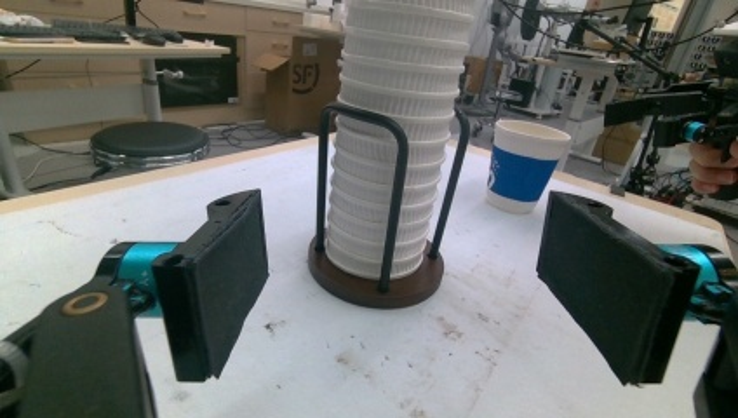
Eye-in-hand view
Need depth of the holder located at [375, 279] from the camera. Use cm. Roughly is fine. Approx. 27 cm.
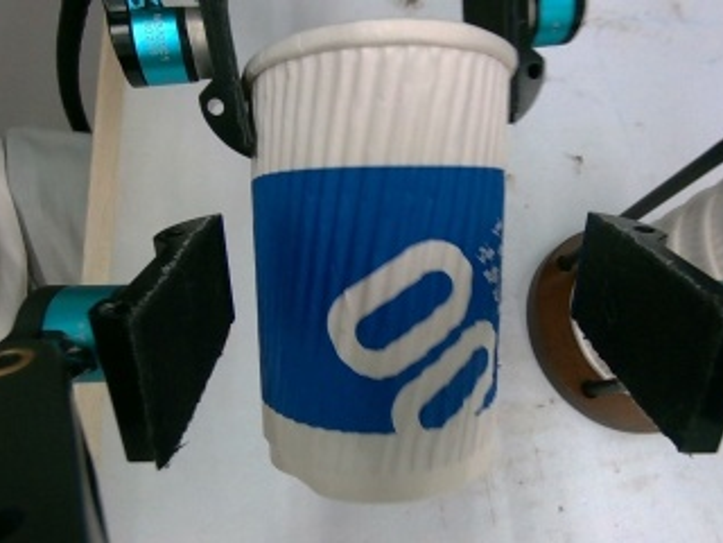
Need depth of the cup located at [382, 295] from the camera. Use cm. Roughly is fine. Approx. 10 cm.
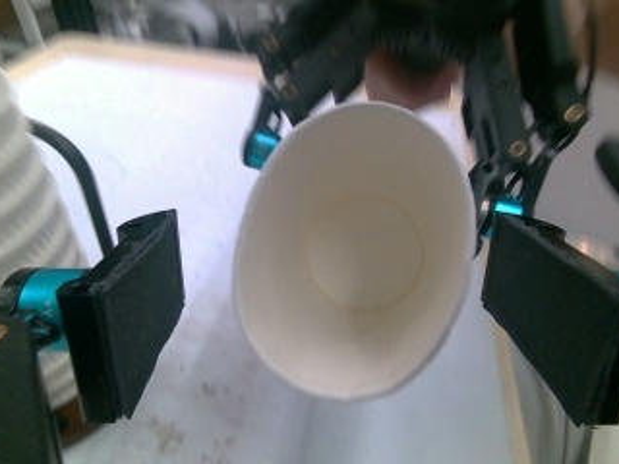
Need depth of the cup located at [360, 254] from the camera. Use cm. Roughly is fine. Approx. 15 cm.
